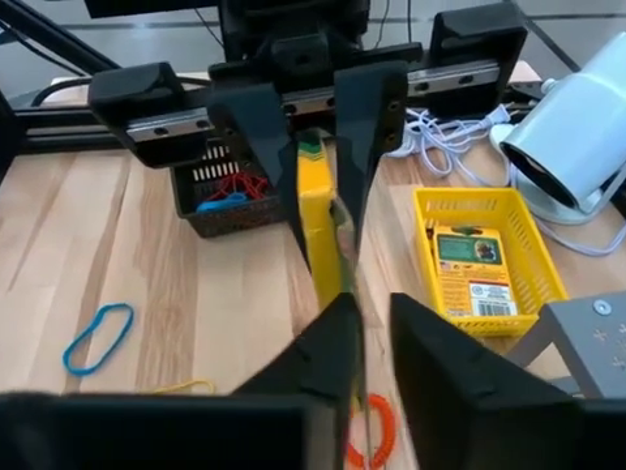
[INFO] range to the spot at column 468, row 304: 38 cm
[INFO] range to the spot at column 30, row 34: 44 cm
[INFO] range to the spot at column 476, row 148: 56 cm
